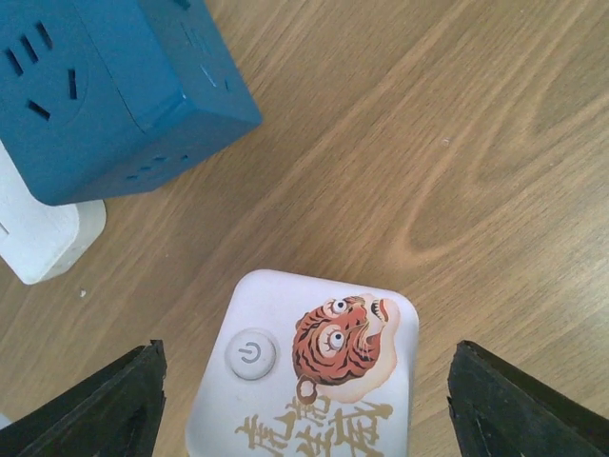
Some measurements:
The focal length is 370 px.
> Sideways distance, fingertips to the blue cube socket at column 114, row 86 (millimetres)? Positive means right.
-49
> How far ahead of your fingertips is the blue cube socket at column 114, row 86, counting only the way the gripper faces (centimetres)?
3.0
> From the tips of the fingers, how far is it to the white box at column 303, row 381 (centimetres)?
0.6
